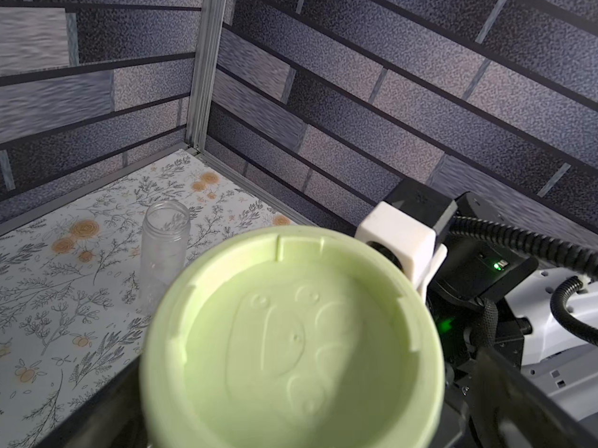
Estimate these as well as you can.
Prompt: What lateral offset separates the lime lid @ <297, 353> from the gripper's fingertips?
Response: left 0.4 centimeters

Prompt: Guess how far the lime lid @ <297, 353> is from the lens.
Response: 8.2 centimeters

